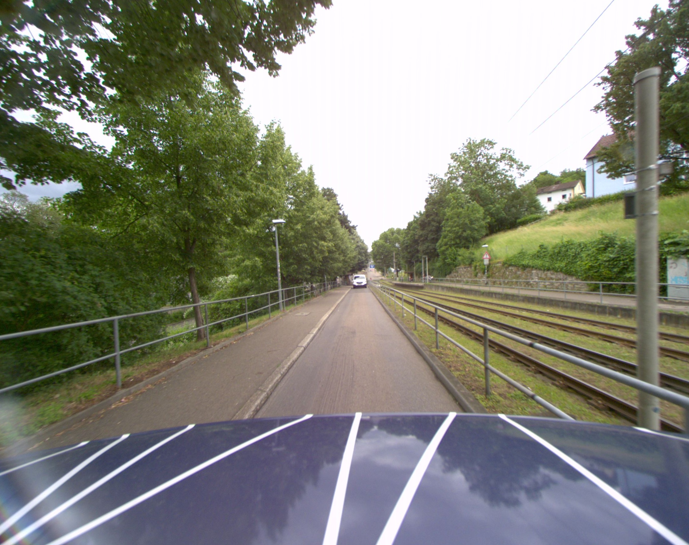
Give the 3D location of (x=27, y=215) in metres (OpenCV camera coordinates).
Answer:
(-30.07, -5.45, 28.38)

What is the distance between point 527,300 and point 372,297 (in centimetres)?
920

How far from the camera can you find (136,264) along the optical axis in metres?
6.25

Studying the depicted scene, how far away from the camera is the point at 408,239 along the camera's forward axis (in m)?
63.8

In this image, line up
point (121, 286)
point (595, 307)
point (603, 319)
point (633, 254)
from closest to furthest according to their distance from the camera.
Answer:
1. point (121, 286)
2. point (603, 319)
3. point (595, 307)
4. point (633, 254)

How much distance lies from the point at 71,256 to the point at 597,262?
63.9 ft

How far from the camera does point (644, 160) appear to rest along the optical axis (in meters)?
1.77

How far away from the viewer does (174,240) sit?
622 centimetres

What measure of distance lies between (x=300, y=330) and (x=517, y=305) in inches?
455

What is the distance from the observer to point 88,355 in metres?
4.47

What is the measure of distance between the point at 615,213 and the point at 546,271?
1203 cm

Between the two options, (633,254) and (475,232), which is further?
(475,232)

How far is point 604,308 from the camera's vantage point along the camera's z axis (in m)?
10.2

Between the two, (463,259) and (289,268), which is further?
(463,259)

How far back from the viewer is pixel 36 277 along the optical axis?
3.98 meters

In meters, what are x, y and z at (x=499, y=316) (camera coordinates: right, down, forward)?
(6.59, 1.86, 11.36)

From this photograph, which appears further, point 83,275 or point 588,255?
point 588,255

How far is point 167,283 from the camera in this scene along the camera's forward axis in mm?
6875

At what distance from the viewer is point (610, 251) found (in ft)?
42.2

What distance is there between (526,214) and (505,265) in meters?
27.1

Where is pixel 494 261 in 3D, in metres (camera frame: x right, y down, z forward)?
(14.47, -1.09, 25.95)

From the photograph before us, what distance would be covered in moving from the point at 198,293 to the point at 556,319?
12.8 meters

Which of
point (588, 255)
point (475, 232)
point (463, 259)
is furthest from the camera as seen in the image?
point (475, 232)
